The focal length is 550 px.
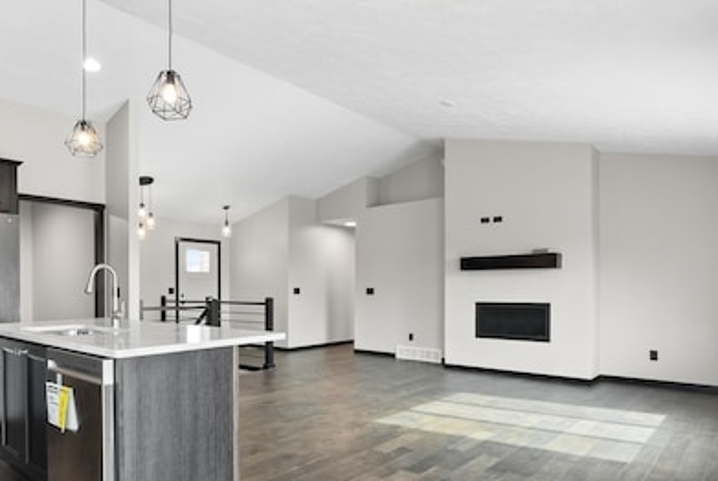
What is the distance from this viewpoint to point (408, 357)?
873cm

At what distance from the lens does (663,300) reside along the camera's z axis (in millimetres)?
6747

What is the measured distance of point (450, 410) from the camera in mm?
5270

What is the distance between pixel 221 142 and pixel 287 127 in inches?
34.2

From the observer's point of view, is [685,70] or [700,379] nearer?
[685,70]

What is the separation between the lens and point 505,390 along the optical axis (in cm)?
634

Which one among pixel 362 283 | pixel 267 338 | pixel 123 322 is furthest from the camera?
pixel 362 283

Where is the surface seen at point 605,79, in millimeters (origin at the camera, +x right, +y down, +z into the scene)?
(1776, -1162, 4451)

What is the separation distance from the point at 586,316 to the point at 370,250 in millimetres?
3649

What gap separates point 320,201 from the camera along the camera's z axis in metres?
10.3

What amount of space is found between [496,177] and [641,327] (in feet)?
8.16

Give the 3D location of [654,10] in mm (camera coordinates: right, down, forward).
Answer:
(1540, -1206, 3271)

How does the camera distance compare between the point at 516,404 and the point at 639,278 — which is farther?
the point at 639,278

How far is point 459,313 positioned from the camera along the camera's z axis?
7.78 meters

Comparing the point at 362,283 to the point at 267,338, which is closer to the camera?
the point at 267,338

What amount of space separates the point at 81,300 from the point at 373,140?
4.68 metres

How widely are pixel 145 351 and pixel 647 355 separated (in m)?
6.33

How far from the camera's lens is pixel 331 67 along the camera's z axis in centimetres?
494

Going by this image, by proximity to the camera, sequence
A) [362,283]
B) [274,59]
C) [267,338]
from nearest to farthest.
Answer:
1. [267,338]
2. [274,59]
3. [362,283]

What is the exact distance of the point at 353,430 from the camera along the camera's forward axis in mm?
4427

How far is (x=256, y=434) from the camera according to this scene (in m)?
4.23

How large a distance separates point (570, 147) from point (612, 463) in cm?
415

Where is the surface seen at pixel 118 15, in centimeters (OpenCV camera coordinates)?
(-190, -175, 429)
